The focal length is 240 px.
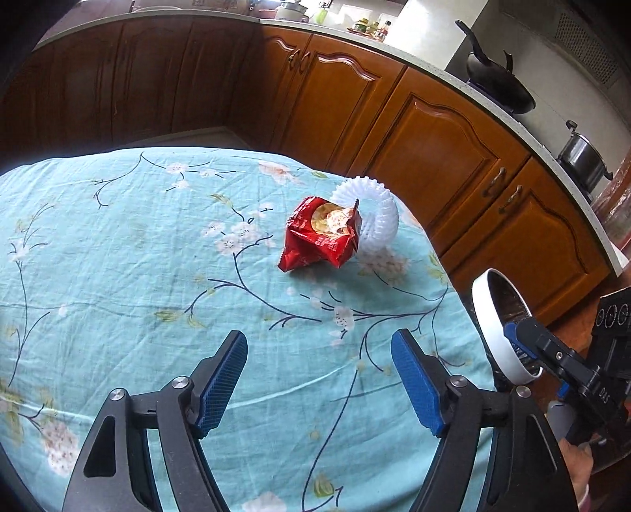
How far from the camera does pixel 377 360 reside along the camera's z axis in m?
0.191

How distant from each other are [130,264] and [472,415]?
0.231 m

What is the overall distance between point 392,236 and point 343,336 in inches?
4.86

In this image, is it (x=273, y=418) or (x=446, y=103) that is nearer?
(x=273, y=418)

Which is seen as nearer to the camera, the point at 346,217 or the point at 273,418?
the point at 273,418

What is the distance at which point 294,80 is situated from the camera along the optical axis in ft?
2.626

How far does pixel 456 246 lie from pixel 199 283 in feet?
2.468

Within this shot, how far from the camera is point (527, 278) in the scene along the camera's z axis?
1.813 feet

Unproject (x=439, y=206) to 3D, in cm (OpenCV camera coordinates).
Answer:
(37.9, -20.0, 68.3)

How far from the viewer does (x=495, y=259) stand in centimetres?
61.4

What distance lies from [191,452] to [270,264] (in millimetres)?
177

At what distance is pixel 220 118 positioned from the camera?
1.138m

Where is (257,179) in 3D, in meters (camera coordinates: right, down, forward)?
(-0.076, -0.113, 0.282)

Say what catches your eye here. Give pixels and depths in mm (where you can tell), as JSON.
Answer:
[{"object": "teal floral tablecloth", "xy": [138, 256], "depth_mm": 162}, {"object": "pot", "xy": [584, 158]}, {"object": "crumpled red snack wrapper", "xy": [322, 236], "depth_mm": 201}, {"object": "wok", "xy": [501, 87]}, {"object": "white foam net sleeve", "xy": [375, 219]}]

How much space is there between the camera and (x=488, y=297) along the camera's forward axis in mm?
267

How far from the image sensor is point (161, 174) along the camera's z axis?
0.738ft

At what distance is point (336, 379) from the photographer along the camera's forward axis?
170 millimetres

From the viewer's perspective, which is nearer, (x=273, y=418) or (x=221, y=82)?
(x=273, y=418)
